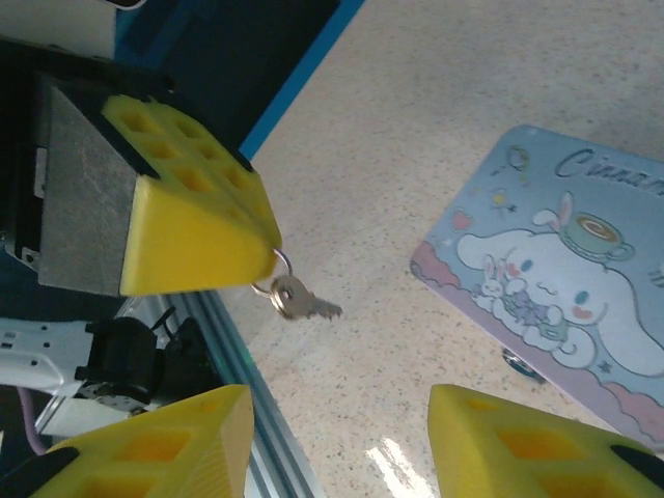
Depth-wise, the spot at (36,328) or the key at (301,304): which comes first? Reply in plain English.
The key at (301,304) sits closer.
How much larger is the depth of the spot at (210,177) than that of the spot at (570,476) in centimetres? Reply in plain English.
The gap is 5.7 cm.
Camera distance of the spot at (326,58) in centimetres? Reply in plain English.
The depth is 63.3 cm.
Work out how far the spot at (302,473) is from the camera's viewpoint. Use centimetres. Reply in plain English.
Roughly 37.2 cm from the viewpoint.
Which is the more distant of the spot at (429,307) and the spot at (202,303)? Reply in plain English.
I'd go with the spot at (202,303).
